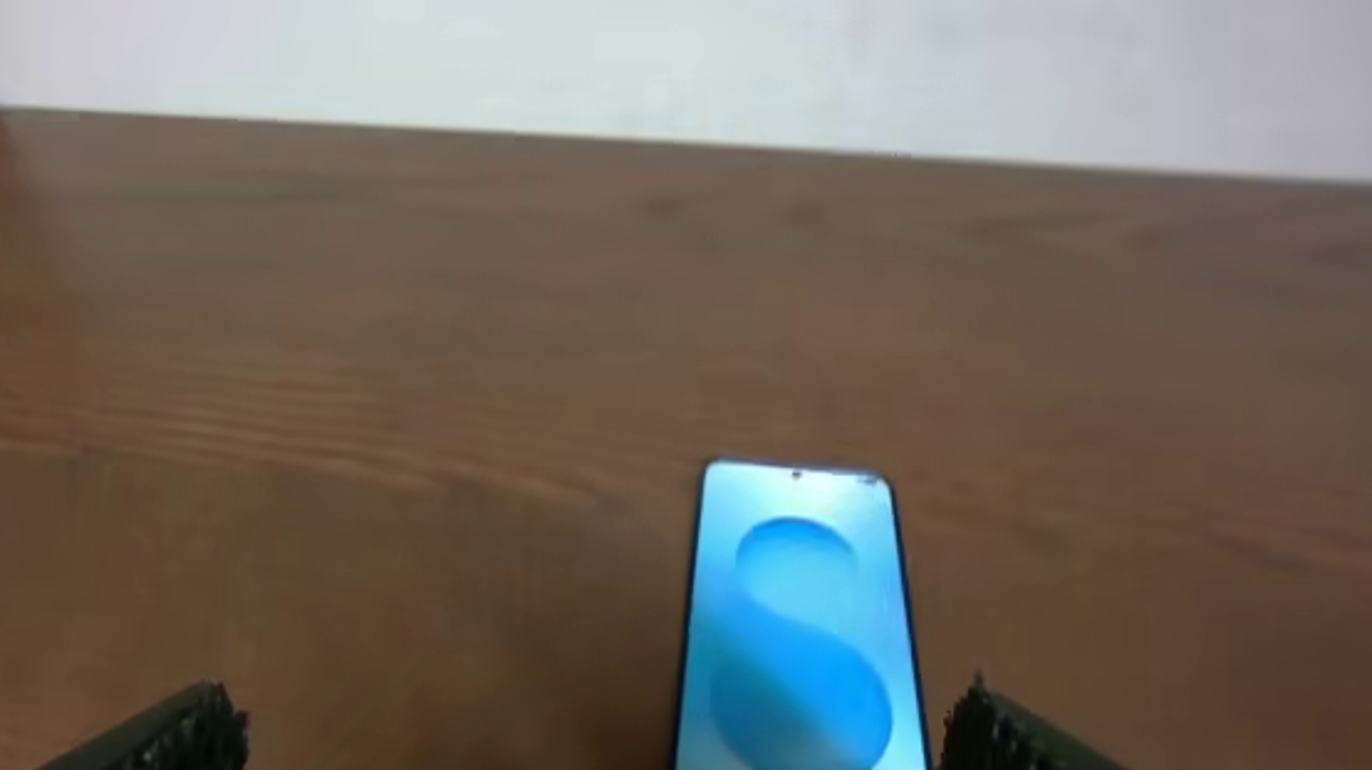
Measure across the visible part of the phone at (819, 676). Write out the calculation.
Real size ≈ 7.2 cm
Edge pixels: (683, 670), (916, 681)
Size in the image = √((916 − 683)² + (681 − 670)²) = 233 px
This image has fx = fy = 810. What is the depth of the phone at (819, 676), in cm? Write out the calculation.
Depth = focal length × real size ÷ size in the image = 810 × 7.2 ÷ 233 = 25.0 cm
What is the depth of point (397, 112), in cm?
57.5
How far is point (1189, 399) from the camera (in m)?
0.361
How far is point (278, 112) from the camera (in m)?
0.585
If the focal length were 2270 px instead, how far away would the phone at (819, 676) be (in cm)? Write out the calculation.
Depth = focal length × real size ÷ size in the image = 2270 × 7.2 ÷ 233 = 70.1 cm
